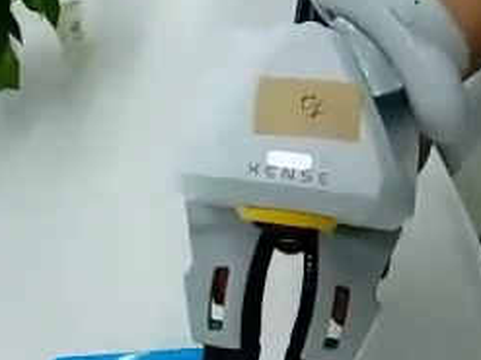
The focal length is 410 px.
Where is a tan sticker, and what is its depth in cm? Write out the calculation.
Position in the image: (306, 108)
Edges: (256, 104), (361, 112)
Size in the image = √((361 - 256)² + (112 - 104)²) = 105 px
True size ≈ 2.5 cm
Distance = focal length · true size / size in the image = 410 · 2.5 / 105 = 9.8 cm
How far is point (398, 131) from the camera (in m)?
0.111
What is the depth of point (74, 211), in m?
0.412
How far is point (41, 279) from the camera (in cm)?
36.5
